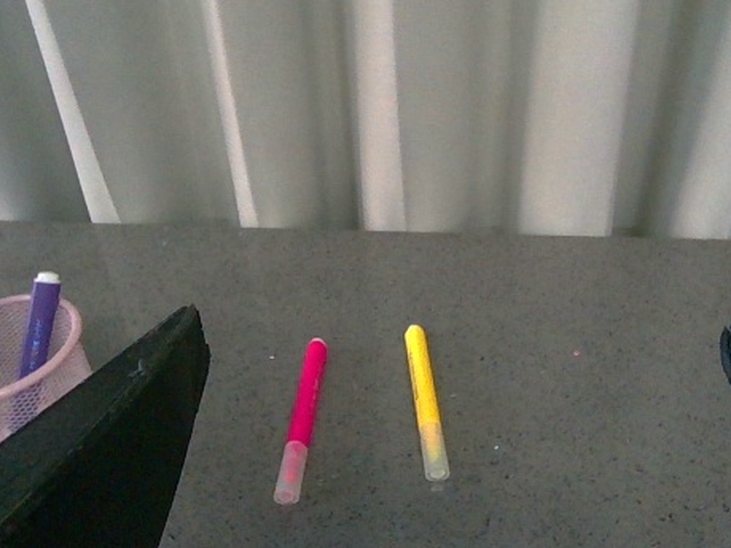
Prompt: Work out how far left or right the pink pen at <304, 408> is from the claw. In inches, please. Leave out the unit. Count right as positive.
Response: -3.0

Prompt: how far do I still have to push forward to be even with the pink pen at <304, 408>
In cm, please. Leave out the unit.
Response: 22.6

